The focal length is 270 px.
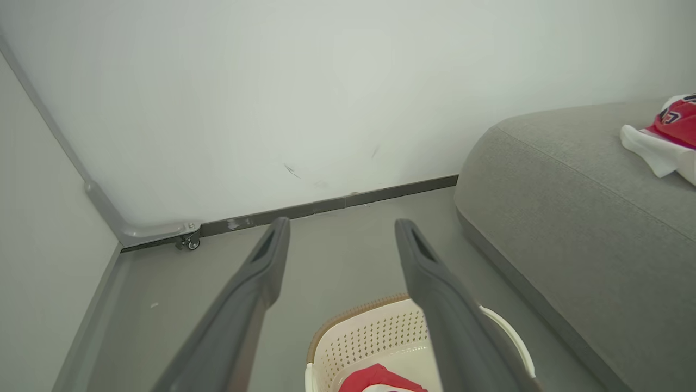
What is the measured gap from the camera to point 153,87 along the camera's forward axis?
0.596m

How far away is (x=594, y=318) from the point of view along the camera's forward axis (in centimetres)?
41.4

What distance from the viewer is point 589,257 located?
0.409m

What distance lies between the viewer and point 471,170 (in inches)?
26.01

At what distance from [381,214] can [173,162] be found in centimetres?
64.2

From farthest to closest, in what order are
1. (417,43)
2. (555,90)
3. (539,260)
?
1. (555,90)
2. (417,43)
3. (539,260)

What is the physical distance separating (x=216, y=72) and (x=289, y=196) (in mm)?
397

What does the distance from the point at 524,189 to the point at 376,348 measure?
1.422ft

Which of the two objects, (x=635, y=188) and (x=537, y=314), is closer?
(x=635, y=188)

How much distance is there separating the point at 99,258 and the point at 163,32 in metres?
0.559

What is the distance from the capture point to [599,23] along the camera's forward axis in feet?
2.485

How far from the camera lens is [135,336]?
59.0cm

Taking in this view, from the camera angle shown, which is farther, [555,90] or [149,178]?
[555,90]

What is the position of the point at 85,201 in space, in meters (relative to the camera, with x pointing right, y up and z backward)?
(-0.660, 0.019, -0.629)

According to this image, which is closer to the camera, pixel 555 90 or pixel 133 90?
pixel 133 90

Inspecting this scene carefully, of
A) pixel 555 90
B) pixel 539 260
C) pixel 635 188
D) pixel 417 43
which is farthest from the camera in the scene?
pixel 555 90

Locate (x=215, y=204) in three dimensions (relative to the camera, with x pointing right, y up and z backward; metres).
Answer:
(-0.414, 0.015, -0.810)

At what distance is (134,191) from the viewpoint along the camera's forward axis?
2.357ft

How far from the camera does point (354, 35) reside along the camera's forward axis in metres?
0.644

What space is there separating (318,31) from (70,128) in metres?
0.637

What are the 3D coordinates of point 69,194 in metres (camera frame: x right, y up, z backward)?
(-0.653, 0.035, -0.583)

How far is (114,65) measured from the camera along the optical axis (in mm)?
553

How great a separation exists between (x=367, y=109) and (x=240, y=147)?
37.5 cm
